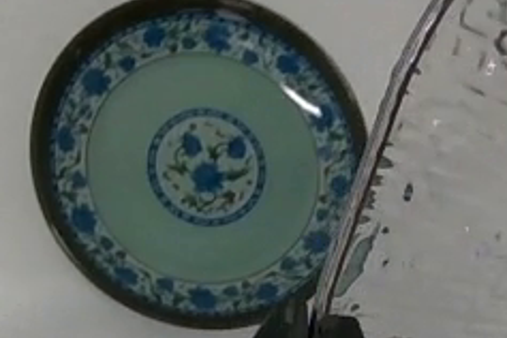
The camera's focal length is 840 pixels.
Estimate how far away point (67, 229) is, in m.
0.337
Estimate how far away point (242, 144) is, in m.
0.384
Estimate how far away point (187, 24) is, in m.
0.376
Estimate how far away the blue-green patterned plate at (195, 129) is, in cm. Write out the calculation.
Physical span ≈ 14.6 cm
Opposite edges: (136, 309), (243, 1)
Span in the image = sqrt((243 - 136)^2 + (309 - 1)^2) = 326 px
Distance from the camera = focal length * physical span / span in the image = 840 * 14.6 / 326 = 37.6 cm
